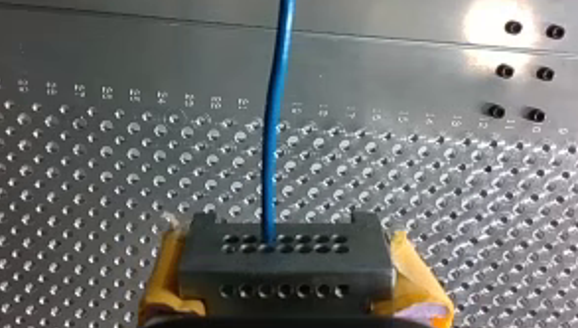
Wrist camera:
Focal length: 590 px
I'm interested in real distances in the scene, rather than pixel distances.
need distance pixel (8, 34) to pixel (119, 190) Answer: approximately 0.136 metres
Give me the depth of pixel (8, 34). Answer: approximately 0.419 metres
Where along the depth axis is pixel (330, 200), counting from the camera? Answer: approximately 0.463 metres
Distance of pixel (14, 172) from the lens? Answer: approximately 0.449 metres
What's the distance between pixel (14, 172) and pixel (330, 200)? Answer: approximately 0.243 metres
I need to know: is pixel (2, 301) over 1 metre from the camera? Answer: no
